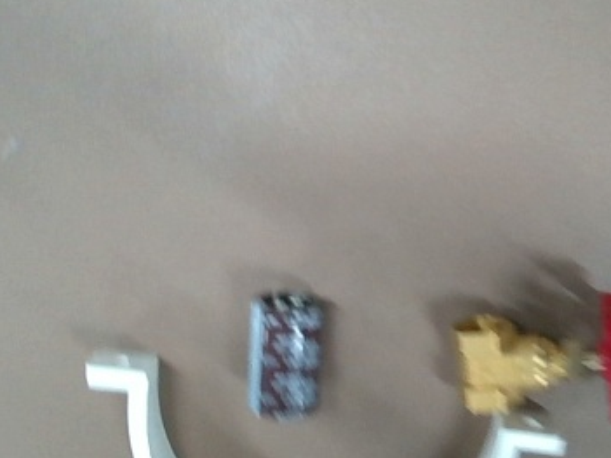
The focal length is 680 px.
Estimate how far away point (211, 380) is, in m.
0.298
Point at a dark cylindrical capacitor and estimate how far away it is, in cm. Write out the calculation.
Pixel: (286, 330)
Endpoints: (283, 419), (289, 293)
Size in the image = sqrt((289 - 283)^2 + (419 - 293)^2) = 126 px
Actual size: about 5.0 cm
Depth = focal length * actual size / size in the image = 680 * 5.0 / 126 = 27.0 cm
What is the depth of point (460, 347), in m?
0.278
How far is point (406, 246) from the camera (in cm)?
28.5
